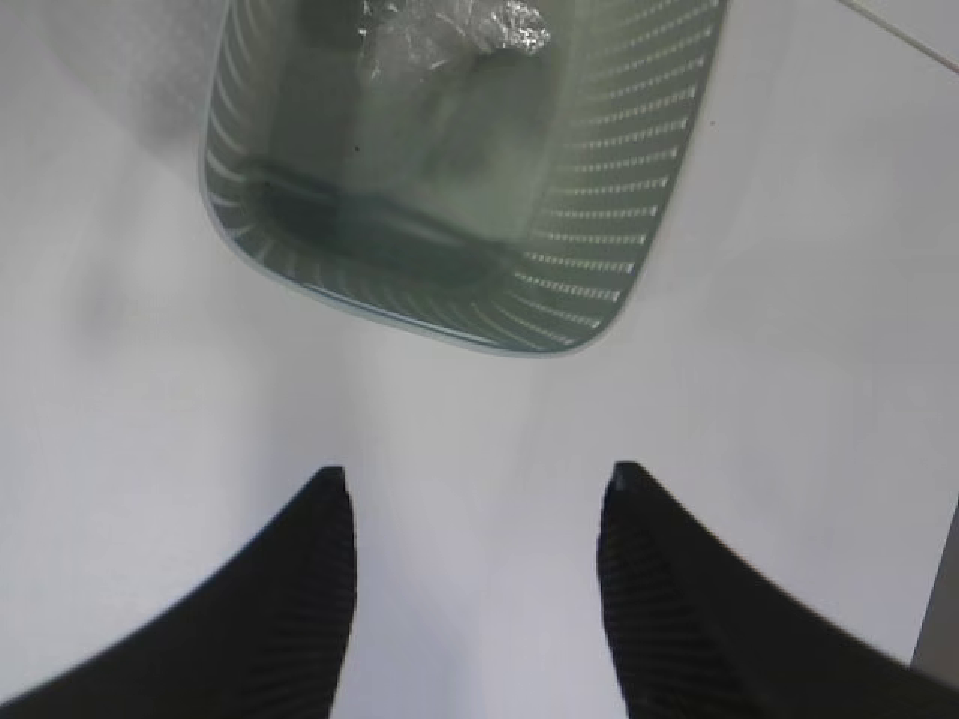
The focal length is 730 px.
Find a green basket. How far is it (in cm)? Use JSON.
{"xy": [630, 180], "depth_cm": 28.7}
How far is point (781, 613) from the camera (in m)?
0.076
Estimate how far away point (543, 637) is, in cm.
35.9
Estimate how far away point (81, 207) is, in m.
0.283
